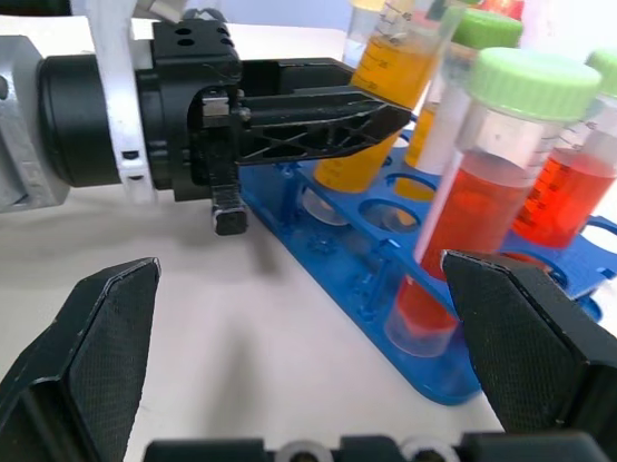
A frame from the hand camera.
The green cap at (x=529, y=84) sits 11cm from the camera.
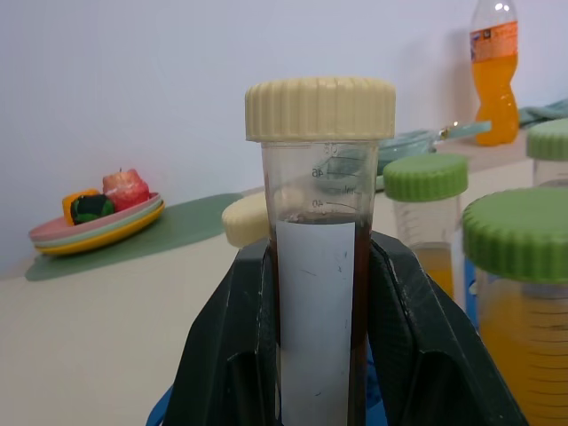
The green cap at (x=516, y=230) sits 8cm from the camera.
